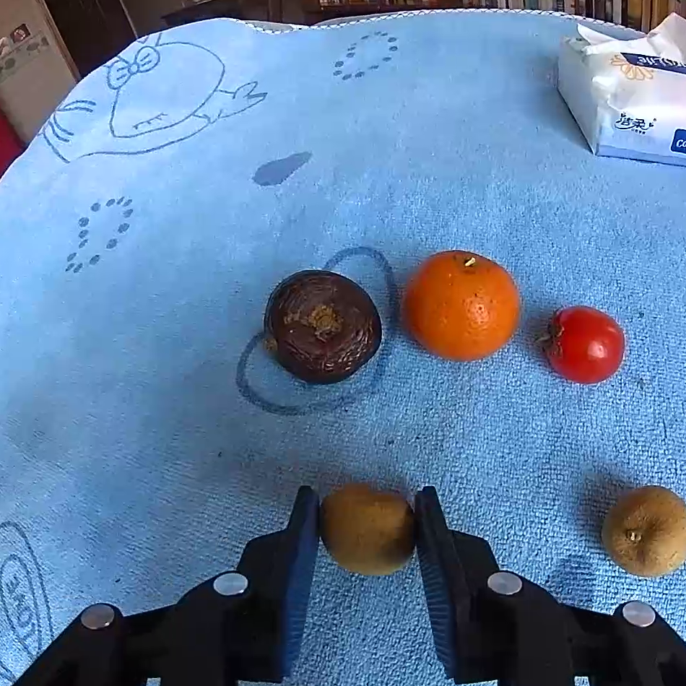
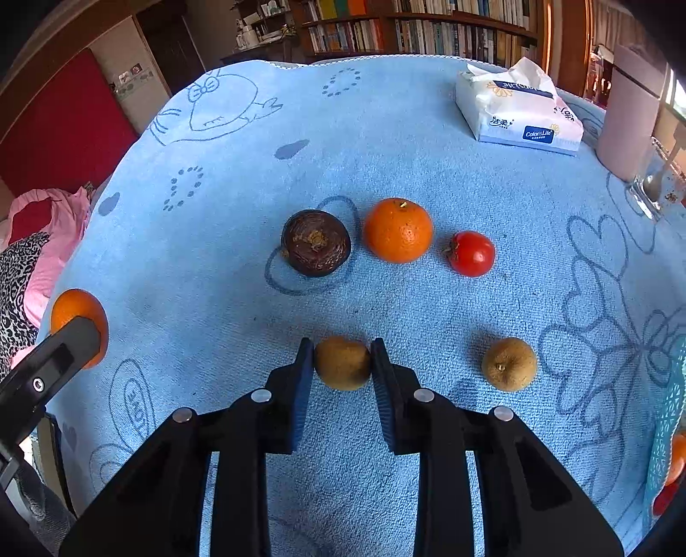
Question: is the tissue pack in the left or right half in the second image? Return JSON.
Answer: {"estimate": "right"}

